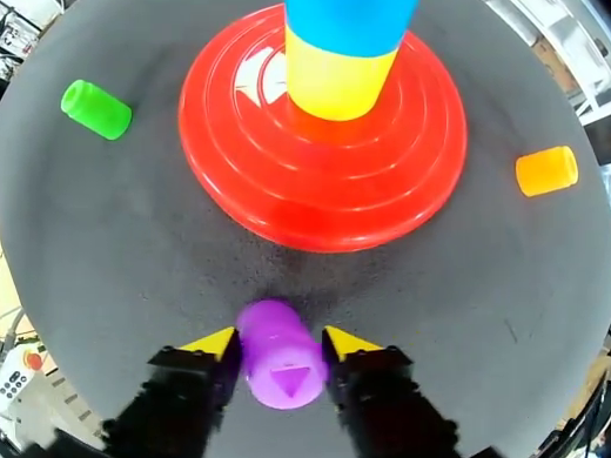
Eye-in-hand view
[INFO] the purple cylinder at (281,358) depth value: 7.7 centimetres
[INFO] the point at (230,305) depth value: 13.1 centimetres
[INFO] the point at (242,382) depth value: 12.8 centimetres
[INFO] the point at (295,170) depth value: 11.1 centimetres
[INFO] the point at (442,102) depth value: 11.7 centimetres
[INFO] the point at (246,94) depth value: 11.2 centimetres
